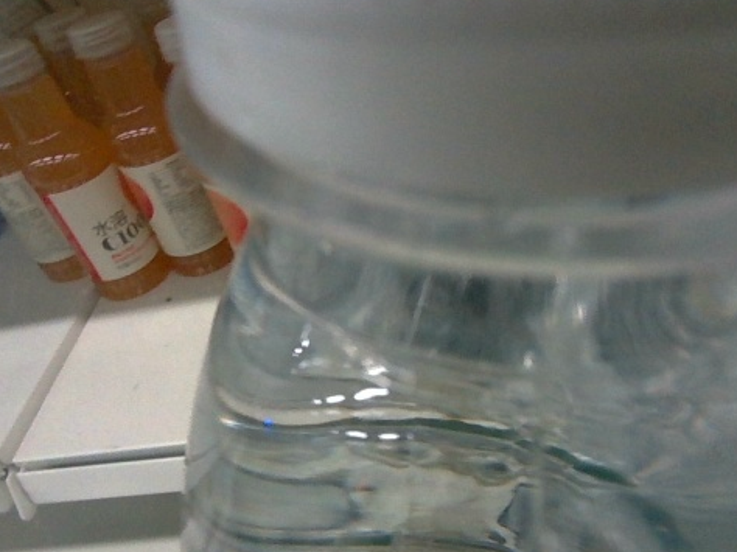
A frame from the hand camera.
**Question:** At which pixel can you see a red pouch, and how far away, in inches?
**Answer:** I can't tell, because I don't see any red pouch.

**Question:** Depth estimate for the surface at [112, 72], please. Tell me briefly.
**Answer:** Relative to the camera, the surface at [112, 72] sits at a depth of 16.8 in.

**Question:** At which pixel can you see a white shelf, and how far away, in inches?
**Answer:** [98, 378], 17.4 in

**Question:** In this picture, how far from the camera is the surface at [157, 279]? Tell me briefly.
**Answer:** The surface at [157, 279] sits 20.2 in from the camera.

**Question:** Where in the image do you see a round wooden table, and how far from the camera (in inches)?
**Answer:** This photo doesn't show any round wooden table.

